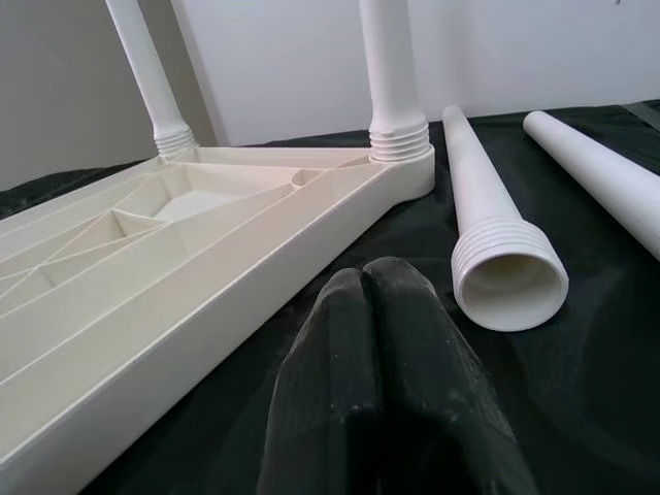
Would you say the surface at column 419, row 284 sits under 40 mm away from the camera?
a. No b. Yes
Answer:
a.
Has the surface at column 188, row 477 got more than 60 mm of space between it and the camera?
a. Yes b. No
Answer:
a.
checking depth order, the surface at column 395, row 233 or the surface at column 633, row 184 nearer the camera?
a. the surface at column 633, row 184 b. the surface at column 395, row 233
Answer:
a.
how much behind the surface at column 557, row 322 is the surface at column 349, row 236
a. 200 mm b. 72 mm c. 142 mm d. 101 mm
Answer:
d.
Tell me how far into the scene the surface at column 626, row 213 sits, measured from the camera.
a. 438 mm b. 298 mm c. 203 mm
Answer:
c.
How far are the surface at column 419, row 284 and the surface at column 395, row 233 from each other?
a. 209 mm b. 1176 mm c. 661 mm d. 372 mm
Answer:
a.
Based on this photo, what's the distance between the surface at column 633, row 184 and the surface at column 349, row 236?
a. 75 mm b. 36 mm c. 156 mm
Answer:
c.
